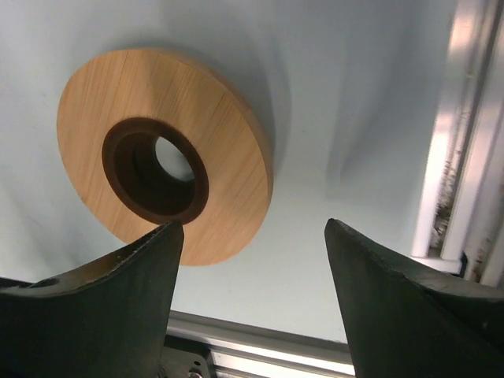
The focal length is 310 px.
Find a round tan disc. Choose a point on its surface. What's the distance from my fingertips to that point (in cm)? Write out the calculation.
Where the fingertips would meet: pixel (253, 225), depth ≈ 14.9 cm
Round tan disc: pixel (128, 98), depth ≈ 14.4 cm
Forward = object depth − fingertip depth = 14.4 − 14.9 = -0.5 cm
Right of the fingertips ≈ -5.9 cm
Down from the fingertips ≈ -6.0 cm
Distance = √(forward² + right² + down²) = √((-0.5)² + (-5.9)² + (-6.0)²) = 8.4 cm
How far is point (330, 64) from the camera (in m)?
0.137
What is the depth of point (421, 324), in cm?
6.4
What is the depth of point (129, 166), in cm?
17.5
